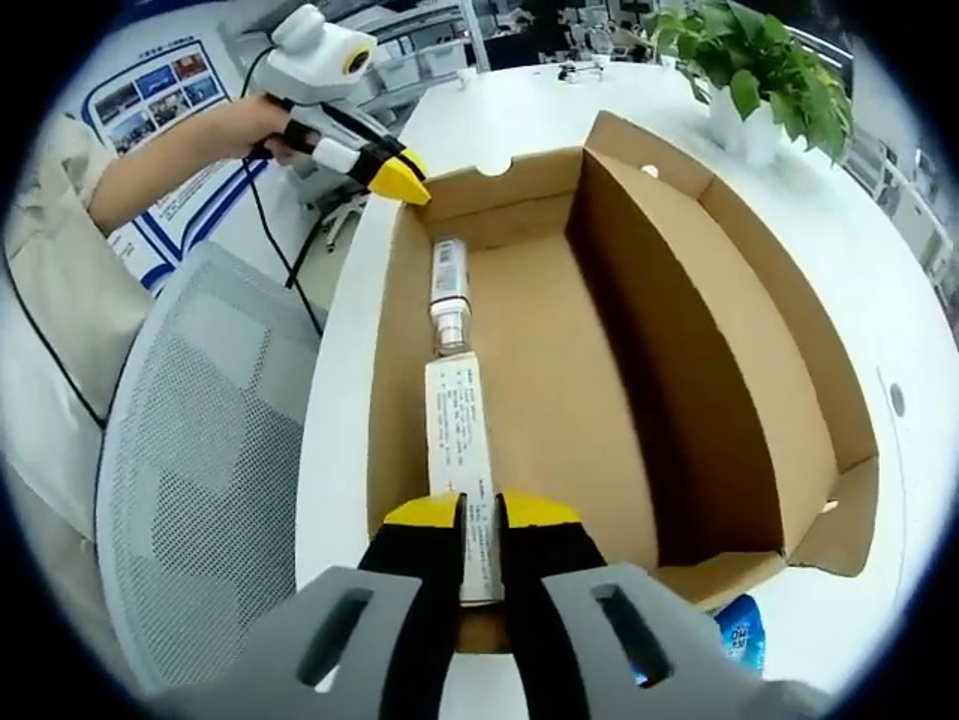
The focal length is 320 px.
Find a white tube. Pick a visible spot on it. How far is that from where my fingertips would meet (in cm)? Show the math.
Where the fingertips would meet: at (506, 483), depth ≈ 12.8 cm
White tube: at (450, 276), depth ≈ 24.2 cm
Ahead = object depth − fingertip depth = 24.2 − 12.8 = 11.4 cm
Right of the fingertips ≈ -3.5 cm
Down from the fingertips ≈ -11.6 cm
Straight-line distance = √(ahead² + right² + down²) = √(11.4² + (-3.5)² + (-11.6)²) = 16.6 cm
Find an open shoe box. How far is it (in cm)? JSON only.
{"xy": [719, 345], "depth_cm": 10.7}
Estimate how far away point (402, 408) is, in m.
0.15
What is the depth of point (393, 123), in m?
2.07
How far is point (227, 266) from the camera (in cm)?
22.2
